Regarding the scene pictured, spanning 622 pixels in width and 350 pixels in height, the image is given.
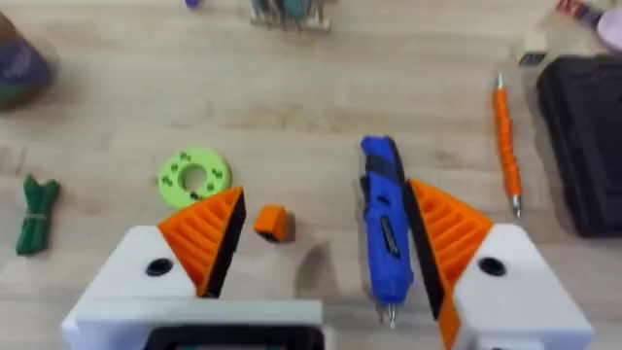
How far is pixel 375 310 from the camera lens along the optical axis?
40.7 centimetres

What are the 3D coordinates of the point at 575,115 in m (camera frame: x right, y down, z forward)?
(0.310, -0.065, 0.422)

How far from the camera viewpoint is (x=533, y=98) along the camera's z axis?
495mm

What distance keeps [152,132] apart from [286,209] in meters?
0.225

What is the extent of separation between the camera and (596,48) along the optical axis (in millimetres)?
522

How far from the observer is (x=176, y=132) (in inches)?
19.73

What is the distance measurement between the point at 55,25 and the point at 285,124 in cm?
43.8

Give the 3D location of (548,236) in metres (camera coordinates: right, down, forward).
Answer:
(0.280, 0.081, 0.426)

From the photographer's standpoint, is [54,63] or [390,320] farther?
[54,63]

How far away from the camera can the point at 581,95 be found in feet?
1.408

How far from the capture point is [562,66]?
1.466 feet

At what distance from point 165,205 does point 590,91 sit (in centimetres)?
54.8

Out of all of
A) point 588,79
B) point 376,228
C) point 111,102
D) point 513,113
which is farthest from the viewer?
point 111,102

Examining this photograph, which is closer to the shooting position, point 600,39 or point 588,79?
point 588,79

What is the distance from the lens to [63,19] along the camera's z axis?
0.595 m

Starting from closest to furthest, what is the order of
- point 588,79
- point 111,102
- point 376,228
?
point 376,228
point 588,79
point 111,102

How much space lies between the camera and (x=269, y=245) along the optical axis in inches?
17.25

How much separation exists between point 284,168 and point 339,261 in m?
0.140

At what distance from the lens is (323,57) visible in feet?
1.768

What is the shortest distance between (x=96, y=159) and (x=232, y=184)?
0.197 metres

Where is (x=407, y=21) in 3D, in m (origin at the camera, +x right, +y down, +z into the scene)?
(0.145, -0.233, 0.559)

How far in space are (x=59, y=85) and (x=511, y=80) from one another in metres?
0.673

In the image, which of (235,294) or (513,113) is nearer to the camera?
(235,294)
